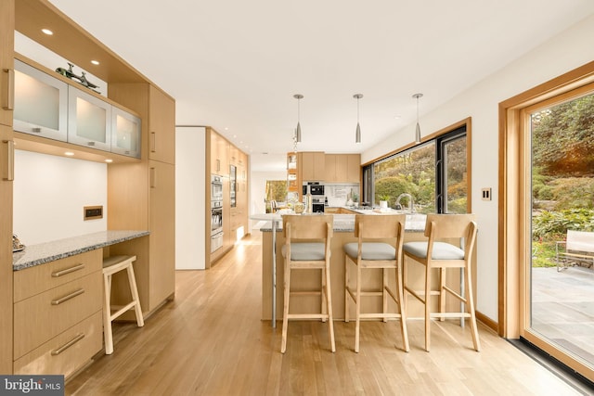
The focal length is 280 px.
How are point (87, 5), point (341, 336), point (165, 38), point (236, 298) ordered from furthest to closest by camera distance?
point (236, 298) > point (341, 336) > point (165, 38) > point (87, 5)

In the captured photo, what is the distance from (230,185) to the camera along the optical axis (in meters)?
6.12

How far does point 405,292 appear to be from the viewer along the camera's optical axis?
2.70 metres

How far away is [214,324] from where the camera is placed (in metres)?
2.66

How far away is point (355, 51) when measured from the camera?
87.4 inches

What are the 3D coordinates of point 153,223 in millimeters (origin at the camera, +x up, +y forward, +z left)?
(-258, 2867, 1477)

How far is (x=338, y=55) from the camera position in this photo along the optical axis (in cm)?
229

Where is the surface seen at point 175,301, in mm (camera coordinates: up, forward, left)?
(-1210, 3238, 1409)

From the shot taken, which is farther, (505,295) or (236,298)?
(236,298)

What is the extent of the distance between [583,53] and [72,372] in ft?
12.6

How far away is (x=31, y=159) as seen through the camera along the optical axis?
202 cm

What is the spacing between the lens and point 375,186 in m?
6.91

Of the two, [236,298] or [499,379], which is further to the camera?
[236,298]

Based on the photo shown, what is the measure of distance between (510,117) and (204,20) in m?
2.58

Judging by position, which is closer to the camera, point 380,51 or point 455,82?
point 380,51

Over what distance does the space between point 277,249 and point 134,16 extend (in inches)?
83.8

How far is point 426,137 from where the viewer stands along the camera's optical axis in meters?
3.85

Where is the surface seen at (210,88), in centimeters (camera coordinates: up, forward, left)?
(119, 303, 94)

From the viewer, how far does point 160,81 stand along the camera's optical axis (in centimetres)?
283

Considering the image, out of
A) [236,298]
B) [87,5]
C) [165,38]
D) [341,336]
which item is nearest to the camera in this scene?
[87,5]

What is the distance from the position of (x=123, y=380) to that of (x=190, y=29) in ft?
7.92

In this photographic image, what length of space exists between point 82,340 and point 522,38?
3.71m

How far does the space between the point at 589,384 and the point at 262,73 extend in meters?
3.36
